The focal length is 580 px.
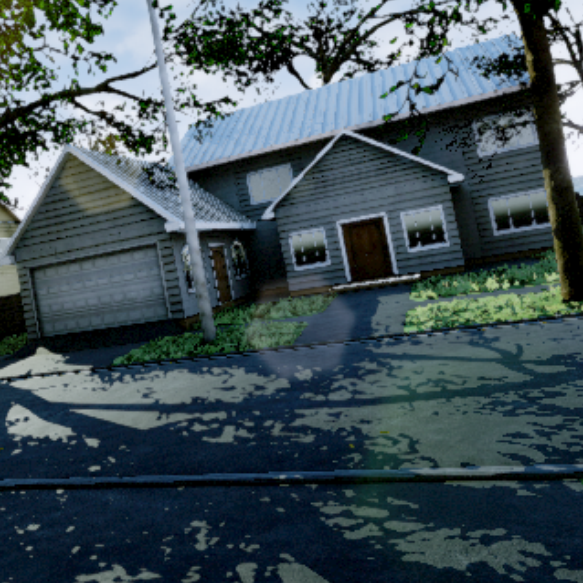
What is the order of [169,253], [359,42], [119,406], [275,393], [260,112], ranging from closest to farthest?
1. [275,393]
2. [119,406]
3. [169,253]
4. [260,112]
5. [359,42]

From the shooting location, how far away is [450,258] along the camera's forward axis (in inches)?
827

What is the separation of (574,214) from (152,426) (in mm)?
9150

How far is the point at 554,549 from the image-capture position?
3.84m

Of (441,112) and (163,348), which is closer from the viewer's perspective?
(163,348)

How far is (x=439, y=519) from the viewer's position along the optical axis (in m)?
4.38

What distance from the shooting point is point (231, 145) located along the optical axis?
2579cm

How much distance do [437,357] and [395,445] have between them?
383 cm

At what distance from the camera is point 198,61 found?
17.3 m

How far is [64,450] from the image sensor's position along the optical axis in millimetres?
7284

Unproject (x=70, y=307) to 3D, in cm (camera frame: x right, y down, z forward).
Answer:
(-753, 54, 1893)

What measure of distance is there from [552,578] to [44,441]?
645 centimetres

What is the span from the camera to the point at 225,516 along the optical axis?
479cm

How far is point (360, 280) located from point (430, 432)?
15.6 metres

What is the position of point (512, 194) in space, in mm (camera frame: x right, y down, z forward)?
(7915, -3720, 23225)

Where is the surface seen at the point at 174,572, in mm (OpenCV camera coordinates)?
(-790, 1814, 3906)

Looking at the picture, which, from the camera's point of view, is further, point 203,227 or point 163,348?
point 203,227

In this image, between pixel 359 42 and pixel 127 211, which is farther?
pixel 359 42

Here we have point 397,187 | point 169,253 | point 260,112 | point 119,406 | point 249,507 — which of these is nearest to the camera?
point 249,507

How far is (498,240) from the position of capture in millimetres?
23516

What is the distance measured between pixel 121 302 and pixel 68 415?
968 cm

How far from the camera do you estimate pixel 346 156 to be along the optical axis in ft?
70.0

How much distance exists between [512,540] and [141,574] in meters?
2.32
